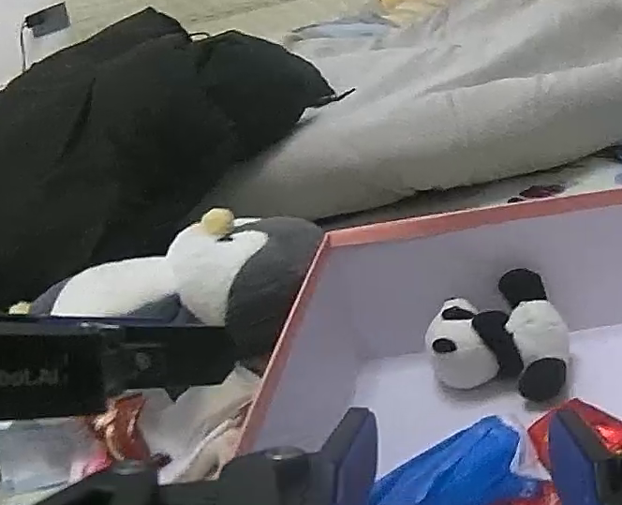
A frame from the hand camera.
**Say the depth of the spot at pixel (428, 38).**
Approximately 134 cm

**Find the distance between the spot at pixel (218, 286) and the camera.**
Approximately 57 cm

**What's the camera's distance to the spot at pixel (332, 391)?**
Approximately 49 cm

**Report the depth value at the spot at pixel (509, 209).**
Approximately 50 cm

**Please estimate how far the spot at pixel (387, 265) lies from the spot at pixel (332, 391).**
Approximately 11 cm

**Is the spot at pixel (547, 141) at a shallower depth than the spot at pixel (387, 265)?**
No

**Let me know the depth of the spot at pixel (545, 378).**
Approximately 46 cm

